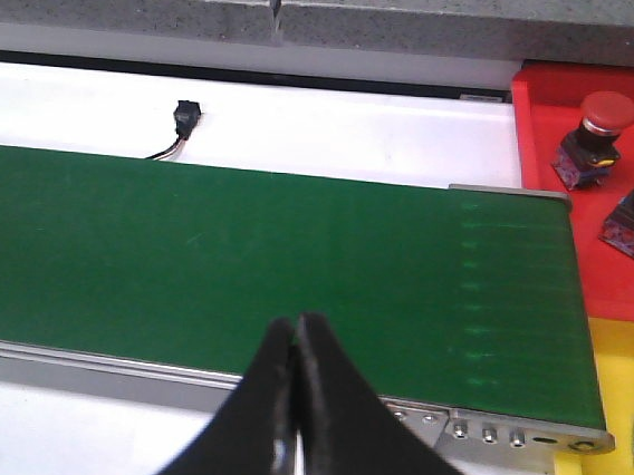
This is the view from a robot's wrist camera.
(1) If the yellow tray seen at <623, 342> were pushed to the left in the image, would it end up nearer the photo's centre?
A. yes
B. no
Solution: A. yes
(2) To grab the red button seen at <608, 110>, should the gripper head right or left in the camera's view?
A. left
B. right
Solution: B. right
